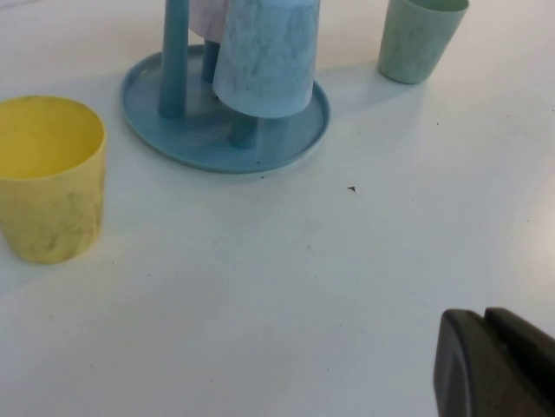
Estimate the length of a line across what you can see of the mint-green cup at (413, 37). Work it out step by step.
True size: about 6.5 cm
Endpoints: (383, 32), (447, 44)
Size in the image = sqrt((447 - 383)^2 + (44 - 32)^2) = 65 px
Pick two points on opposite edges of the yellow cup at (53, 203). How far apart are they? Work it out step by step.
True size: about 10.3 cm
Endpoints: (53, 96), (53, 262)
Size in the image = 262 - 96 = 166 px
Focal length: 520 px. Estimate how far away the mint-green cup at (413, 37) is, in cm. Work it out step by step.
Depth = focal length * true size / size in the image = 520 * 6.5 / 65 = 52.0 cm
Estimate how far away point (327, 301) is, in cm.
35.1
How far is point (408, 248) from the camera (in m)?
0.40
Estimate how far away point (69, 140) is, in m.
0.34
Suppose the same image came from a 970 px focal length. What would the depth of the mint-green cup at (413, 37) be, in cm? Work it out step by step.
Depth = focal length * true size / size in the image = 970 * 6.5 / 65 = 97.0 cm
